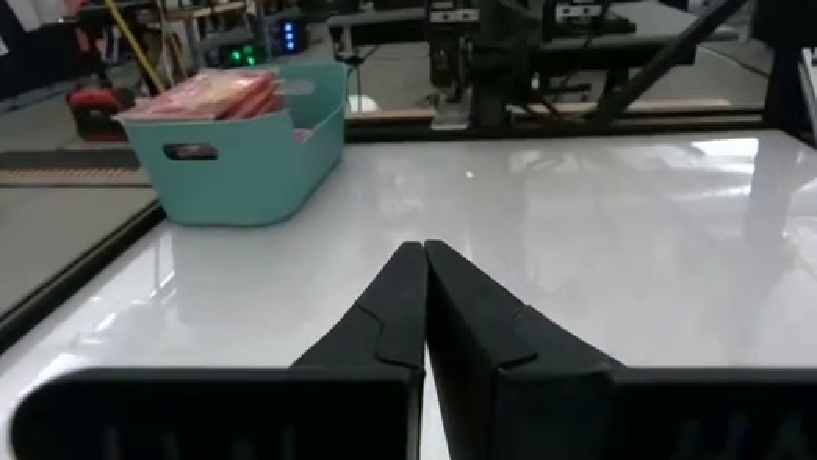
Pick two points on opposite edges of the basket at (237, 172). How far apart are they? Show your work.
True size ≈ 23.1 cm
Edges: (156, 187), (343, 120)
Apparent size = √((343 − 156)² + (187 − 120)²) = 199 px
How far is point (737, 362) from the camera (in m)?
0.303
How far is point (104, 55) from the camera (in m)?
4.094
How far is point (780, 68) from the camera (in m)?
0.610
